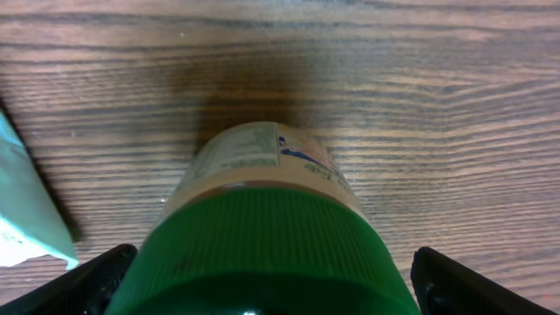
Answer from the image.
Could the gripper sweep through the whole right half of the photo and hit the teal packet at (36,236)?
Answer:
no
Suppose the planner mirrors the frame horizontally. Which side, left or right, holds the teal packet at (36,236)?
Answer:
right
If the camera's near clipping plane were pushed steadily outward, which of the green ribbed lid at (263,250) or the teal packet at (36,236) would get clipped first?
Answer:
the green ribbed lid
